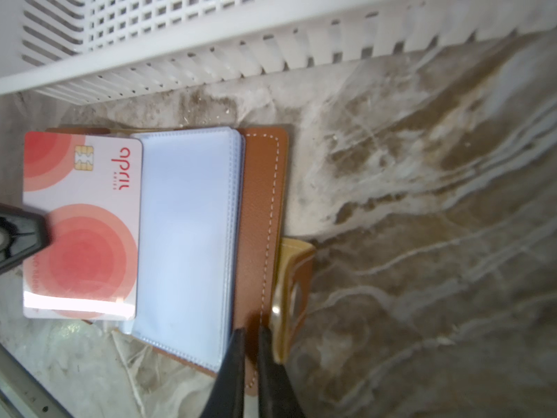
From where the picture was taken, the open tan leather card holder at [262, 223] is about 9.5 cm away.
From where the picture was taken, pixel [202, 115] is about 11.0 cm away.
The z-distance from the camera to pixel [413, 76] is 8.7 cm.
